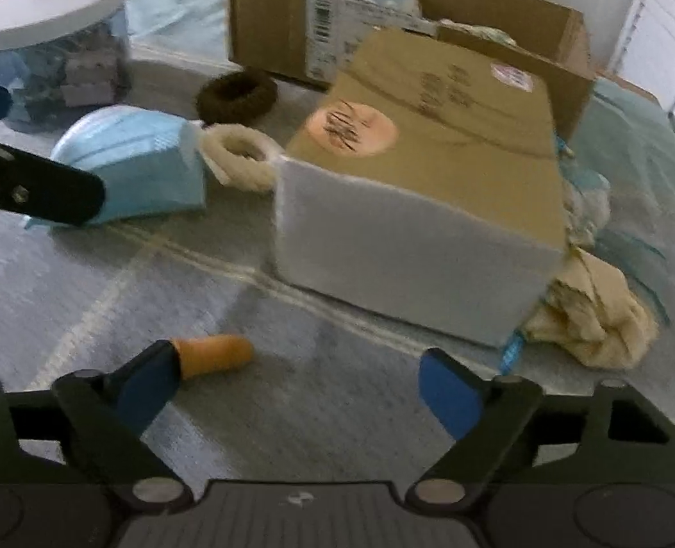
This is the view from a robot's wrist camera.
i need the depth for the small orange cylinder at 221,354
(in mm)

The depth is 151 millimeters.

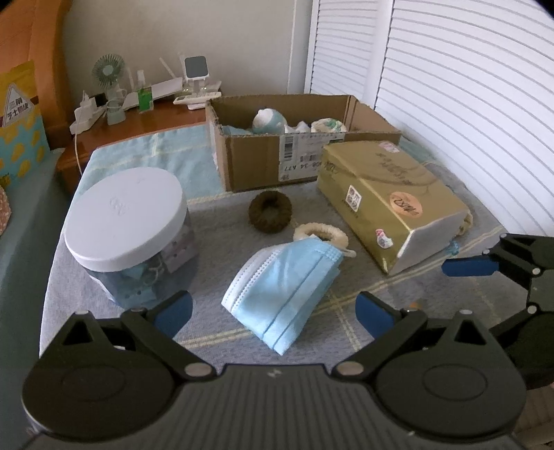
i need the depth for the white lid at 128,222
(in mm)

The depth is 149 millimeters.

